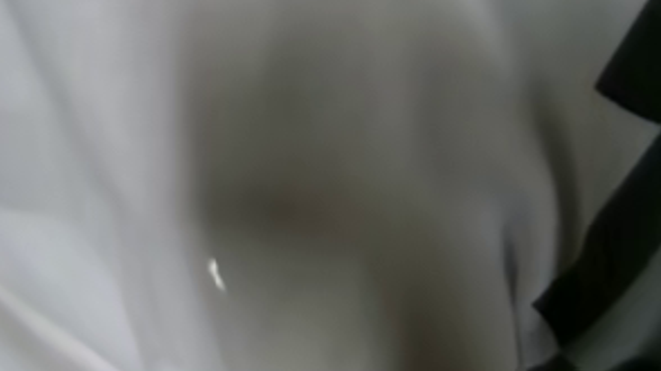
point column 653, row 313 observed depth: 0.096m.
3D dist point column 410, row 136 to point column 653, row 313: 0.041m.
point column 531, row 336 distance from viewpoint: 0.100m.
